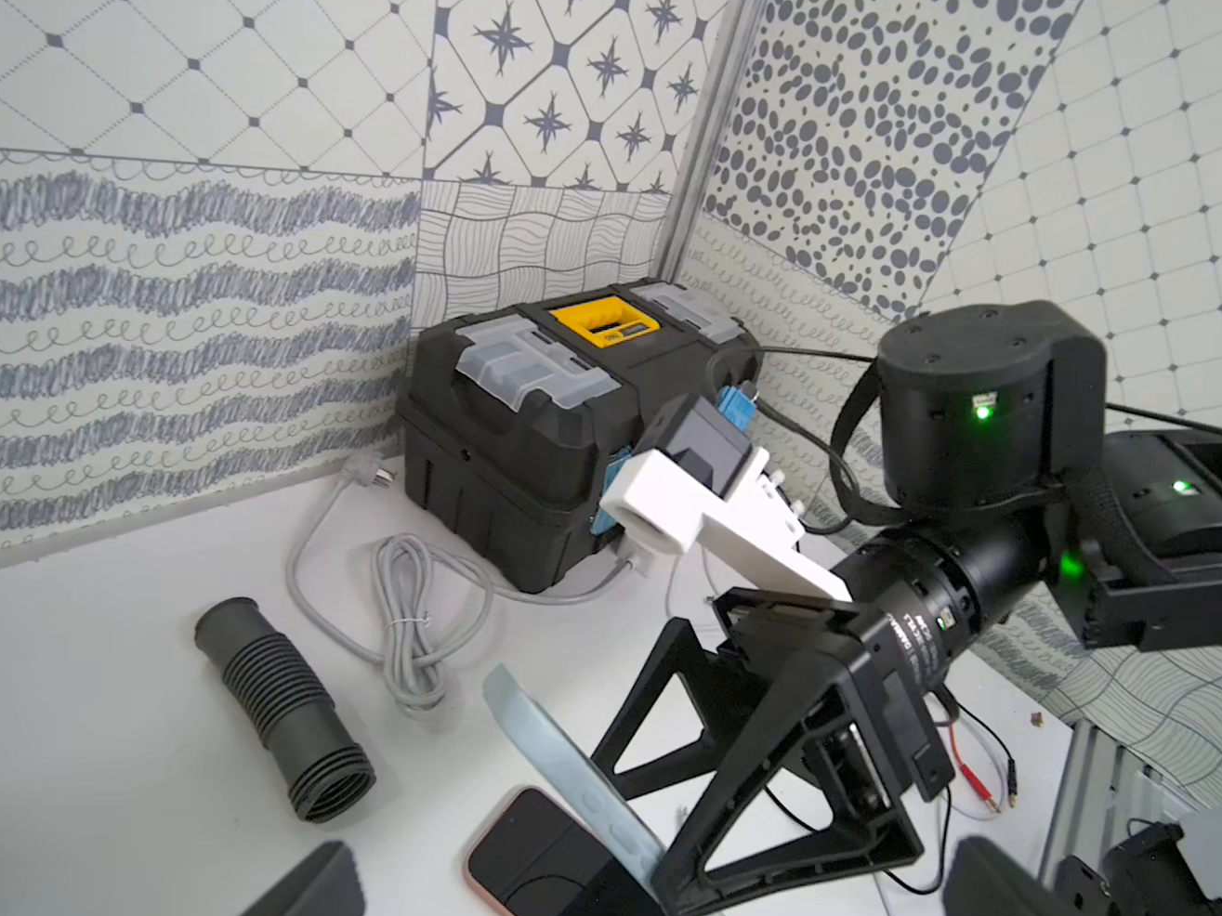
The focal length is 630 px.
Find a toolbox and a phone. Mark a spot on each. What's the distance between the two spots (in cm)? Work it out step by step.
Toolbox: pixel (532, 392), depth ≈ 51.1 cm
Phone: pixel (539, 869), depth ≈ 41.1 cm
Offset across the image ≈ 31.3 cm
Depth offset = 51.1 - 41.1 = 10.0 cm
Distance = sqrt(offset across the image^2 + depth offset^2) = sqrt(31.3^2 + 10.0^2) = 32.9 cm
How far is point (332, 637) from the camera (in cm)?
49.9
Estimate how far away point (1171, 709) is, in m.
0.670
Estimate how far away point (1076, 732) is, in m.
0.701
